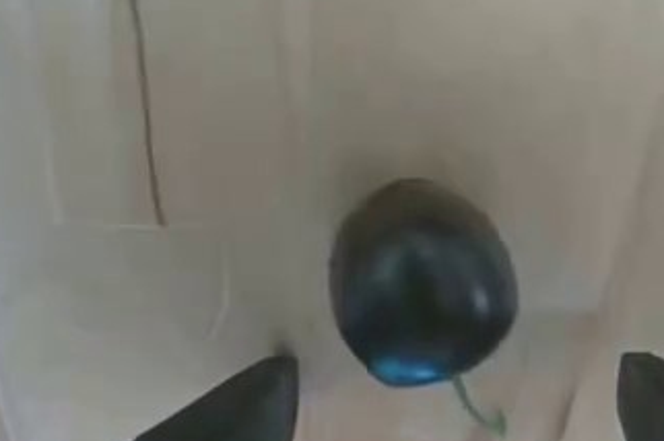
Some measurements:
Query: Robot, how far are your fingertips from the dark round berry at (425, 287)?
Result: I estimate 3 cm.
